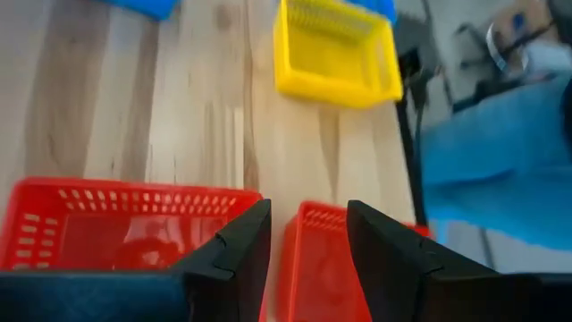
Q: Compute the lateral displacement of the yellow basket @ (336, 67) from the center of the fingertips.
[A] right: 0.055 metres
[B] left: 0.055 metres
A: A
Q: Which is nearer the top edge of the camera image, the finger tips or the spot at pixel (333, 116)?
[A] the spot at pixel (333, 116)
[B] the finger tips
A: A
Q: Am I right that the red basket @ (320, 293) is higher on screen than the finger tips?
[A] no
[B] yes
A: A
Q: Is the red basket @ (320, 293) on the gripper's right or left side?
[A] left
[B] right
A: B
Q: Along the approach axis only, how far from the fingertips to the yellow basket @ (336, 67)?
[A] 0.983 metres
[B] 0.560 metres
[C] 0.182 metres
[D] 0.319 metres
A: D
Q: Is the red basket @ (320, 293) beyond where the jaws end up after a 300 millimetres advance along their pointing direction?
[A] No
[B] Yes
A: A
